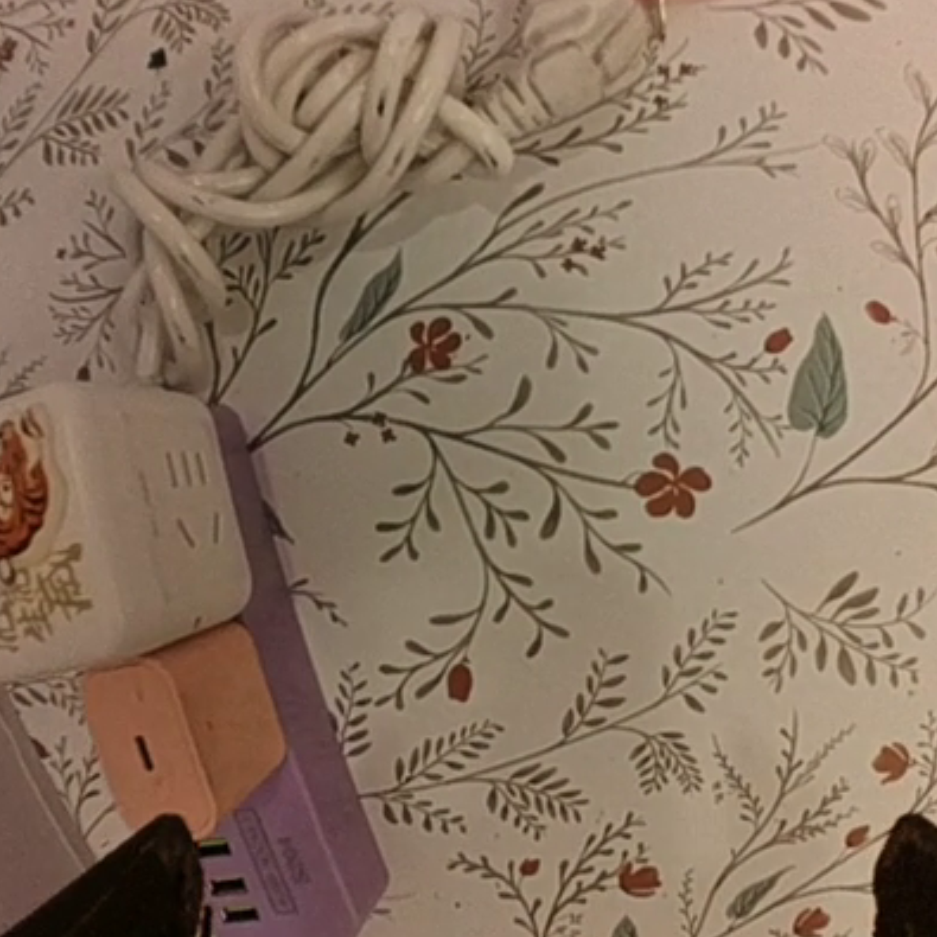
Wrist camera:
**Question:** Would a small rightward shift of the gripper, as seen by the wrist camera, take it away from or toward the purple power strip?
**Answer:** away from

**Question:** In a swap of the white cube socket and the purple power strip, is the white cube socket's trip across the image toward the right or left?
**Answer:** right

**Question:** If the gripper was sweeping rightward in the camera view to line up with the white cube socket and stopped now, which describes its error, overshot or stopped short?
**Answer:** overshot

